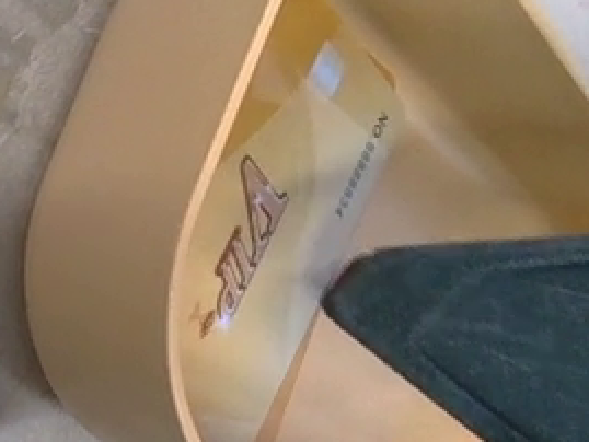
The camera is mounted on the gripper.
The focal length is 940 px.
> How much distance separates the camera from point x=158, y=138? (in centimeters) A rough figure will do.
14 centimeters
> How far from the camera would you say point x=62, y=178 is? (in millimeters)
150 millimeters
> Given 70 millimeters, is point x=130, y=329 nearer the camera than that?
no
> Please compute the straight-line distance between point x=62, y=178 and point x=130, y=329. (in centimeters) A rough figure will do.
3 centimeters
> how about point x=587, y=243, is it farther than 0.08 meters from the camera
yes
